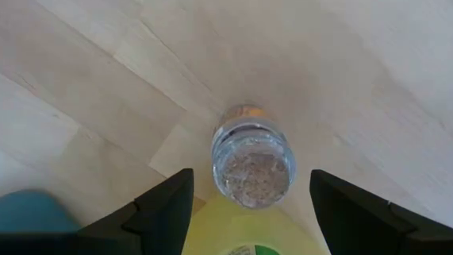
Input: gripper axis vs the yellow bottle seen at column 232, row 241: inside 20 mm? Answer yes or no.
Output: No.
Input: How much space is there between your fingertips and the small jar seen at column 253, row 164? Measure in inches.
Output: About 0.3 in.
